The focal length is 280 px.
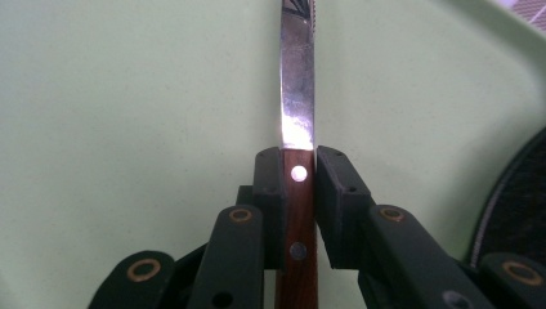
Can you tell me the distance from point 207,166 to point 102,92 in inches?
2.84

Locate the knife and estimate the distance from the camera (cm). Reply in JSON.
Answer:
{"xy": [296, 97], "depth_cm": 9.8}

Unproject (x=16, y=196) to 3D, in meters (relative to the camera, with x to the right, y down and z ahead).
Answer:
(-0.127, 0.021, 0.138)

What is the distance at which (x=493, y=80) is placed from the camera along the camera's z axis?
13.8 cm

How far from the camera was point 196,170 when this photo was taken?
0.447 ft

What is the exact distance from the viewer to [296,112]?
3.84 inches

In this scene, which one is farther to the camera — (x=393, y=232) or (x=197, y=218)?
(x=197, y=218)

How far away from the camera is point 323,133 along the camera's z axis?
0.450 feet

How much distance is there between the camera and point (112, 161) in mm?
139

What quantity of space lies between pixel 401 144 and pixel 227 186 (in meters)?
0.086

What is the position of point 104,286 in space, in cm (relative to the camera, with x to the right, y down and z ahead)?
(-3.2, 2.5, 5.2)

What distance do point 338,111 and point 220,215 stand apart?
91 mm

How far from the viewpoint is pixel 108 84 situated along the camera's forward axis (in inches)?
5.88

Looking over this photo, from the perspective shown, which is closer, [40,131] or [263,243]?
[263,243]

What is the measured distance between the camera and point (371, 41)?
0.481 feet

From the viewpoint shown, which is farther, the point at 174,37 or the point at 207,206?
the point at 174,37

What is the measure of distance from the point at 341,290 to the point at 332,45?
4.70 inches

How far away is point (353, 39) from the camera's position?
0.148 m
